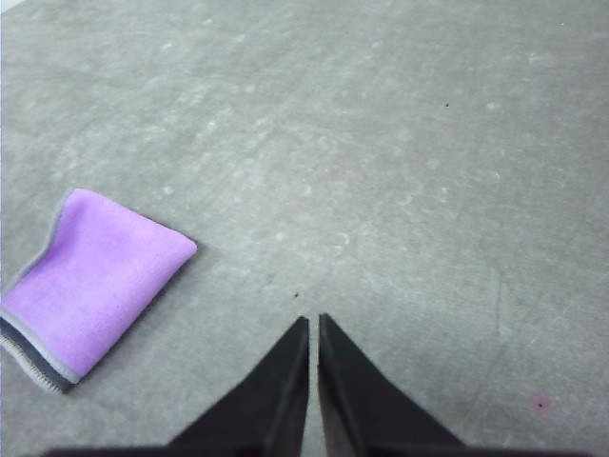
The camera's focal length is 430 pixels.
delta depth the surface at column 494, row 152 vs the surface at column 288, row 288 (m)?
0.055
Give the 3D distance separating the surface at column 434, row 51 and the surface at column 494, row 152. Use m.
0.172
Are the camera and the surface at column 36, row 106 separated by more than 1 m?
no
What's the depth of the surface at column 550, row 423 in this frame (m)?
0.229
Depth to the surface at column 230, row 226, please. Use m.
0.355
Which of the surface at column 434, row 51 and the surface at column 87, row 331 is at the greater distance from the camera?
surface at column 434, row 51
